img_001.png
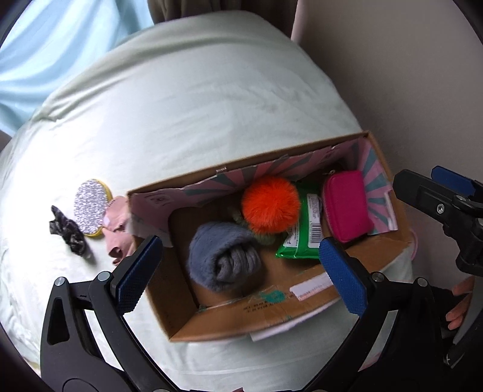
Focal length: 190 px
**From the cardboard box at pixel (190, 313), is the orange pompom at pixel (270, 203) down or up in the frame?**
up

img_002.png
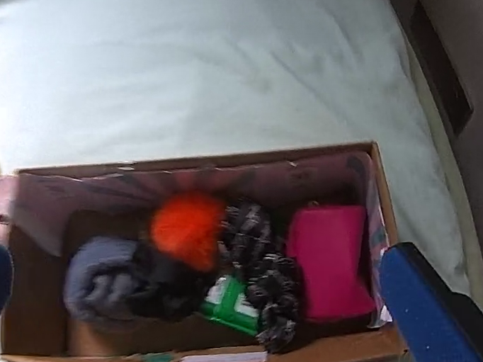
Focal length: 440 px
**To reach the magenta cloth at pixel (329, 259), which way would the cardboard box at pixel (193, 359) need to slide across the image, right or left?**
right

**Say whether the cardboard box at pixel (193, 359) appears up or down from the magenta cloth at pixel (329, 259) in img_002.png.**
down

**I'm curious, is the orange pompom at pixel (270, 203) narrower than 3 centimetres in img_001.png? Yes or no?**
no

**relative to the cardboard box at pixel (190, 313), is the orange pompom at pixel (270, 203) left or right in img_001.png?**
right

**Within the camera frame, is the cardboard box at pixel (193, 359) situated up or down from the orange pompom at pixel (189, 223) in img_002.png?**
down

